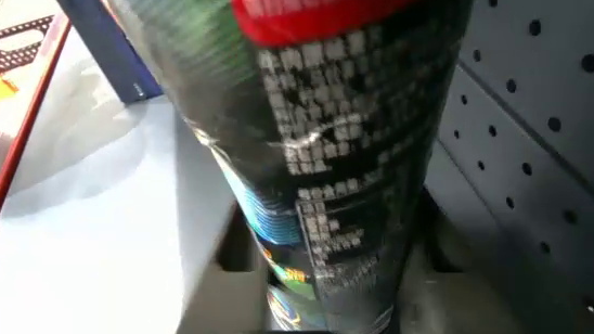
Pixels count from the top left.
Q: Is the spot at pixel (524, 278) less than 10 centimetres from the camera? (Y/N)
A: N
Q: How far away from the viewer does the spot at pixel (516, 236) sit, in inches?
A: The camera sees the spot at pixel (516, 236) at a depth of 7 inches.
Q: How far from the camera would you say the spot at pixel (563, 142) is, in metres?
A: In camera coordinates, the spot at pixel (563, 142) has a depth of 0.13 metres.
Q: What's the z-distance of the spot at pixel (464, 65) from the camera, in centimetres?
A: From the lens, the spot at pixel (464, 65) is about 18 centimetres away.
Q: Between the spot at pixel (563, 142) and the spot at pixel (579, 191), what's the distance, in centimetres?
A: The 3D distance between the spot at pixel (563, 142) and the spot at pixel (579, 191) comes to 2 centimetres.
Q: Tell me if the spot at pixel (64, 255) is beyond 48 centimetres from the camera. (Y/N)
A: N
